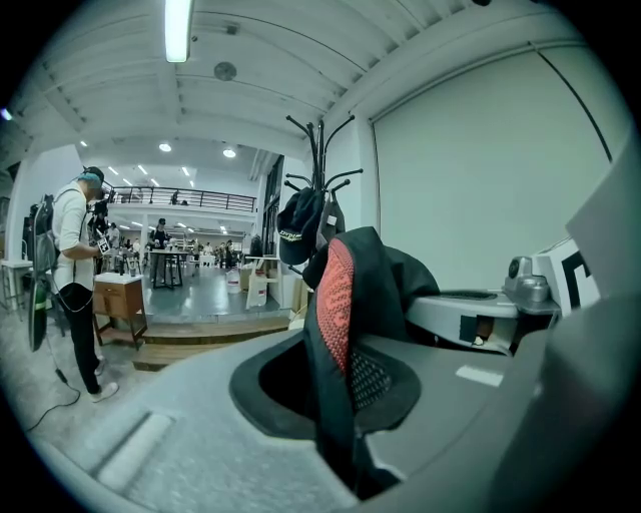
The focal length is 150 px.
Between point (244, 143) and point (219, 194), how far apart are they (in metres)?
4.307

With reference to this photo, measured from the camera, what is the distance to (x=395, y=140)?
1105 mm

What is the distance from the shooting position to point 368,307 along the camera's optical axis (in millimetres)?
96

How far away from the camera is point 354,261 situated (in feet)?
0.324

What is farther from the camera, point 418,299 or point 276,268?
point 276,268

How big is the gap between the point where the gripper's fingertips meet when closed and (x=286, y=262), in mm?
447

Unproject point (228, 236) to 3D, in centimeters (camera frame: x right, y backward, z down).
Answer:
(-340.5, -514.9, -60.6)

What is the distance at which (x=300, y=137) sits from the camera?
2.021 meters

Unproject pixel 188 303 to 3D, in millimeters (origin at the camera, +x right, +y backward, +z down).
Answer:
(-2019, -1837, 772)

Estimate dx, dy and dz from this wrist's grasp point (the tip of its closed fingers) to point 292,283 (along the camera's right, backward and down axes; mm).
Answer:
(-407, -2088, 392)

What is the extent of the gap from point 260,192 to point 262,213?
2.697ft

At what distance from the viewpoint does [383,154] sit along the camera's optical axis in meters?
1.230

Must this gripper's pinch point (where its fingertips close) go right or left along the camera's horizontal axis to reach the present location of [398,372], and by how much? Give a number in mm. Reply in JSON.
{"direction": "right", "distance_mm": 25}

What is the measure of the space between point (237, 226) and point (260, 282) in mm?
4029

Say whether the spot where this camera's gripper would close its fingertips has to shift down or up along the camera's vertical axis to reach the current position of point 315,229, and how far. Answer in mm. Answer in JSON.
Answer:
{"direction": "up", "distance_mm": 134}

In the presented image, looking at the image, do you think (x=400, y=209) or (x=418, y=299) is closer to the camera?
(x=418, y=299)

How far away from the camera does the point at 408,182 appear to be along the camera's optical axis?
103.6 cm

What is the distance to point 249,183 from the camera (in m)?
5.310

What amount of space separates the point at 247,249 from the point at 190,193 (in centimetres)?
326.4

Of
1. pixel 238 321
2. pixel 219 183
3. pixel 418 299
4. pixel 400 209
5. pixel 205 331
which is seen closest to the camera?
pixel 418 299

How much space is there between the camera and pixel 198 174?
440.2 centimetres

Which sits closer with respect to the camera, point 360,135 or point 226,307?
point 360,135

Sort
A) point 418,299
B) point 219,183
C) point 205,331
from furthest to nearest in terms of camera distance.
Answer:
point 219,183 > point 205,331 > point 418,299

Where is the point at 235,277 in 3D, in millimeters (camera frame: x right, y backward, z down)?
(-1702, -2817, 486)

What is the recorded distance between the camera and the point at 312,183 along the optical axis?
571 mm

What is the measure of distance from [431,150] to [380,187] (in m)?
0.532

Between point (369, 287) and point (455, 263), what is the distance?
3.332 ft
